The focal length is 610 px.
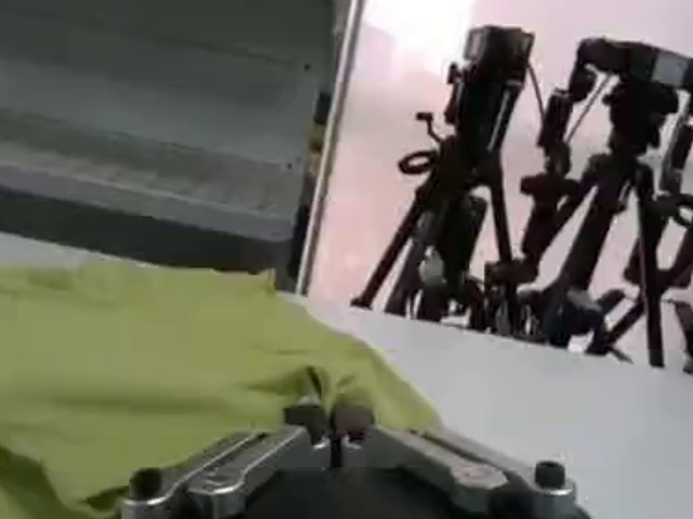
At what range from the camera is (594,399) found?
0.418 m

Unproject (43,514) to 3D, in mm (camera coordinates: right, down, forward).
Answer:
(-114, 96, 220)

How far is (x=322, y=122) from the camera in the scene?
781 mm

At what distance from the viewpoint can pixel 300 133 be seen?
4.058 feet

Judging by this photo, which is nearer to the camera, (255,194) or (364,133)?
(255,194)

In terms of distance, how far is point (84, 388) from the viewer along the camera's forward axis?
0.948 feet

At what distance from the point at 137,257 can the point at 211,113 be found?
13.29 inches

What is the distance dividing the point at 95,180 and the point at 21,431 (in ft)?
2.399

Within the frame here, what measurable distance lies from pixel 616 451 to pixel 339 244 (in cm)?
99.2

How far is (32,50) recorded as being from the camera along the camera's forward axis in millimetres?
1200

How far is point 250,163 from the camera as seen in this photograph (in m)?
1.232

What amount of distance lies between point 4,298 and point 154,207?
55.7 centimetres

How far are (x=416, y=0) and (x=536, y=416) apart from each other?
3.577ft

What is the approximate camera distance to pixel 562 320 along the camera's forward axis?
1.075 m

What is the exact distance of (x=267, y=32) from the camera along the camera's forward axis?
1.186 m

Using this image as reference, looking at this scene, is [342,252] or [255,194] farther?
[342,252]

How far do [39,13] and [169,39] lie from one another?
26.1cm

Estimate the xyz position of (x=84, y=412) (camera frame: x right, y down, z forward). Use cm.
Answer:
(-12.5, 7.3, 28.1)

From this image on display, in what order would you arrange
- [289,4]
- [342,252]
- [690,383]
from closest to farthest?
1. [690,383]
2. [289,4]
3. [342,252]

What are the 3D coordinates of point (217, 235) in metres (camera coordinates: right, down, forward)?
(-0.267, -0.049, 1.252)

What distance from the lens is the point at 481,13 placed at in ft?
4.327

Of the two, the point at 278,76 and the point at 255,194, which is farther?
the point at 278,76

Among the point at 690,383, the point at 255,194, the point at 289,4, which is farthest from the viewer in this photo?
the point at 289,4
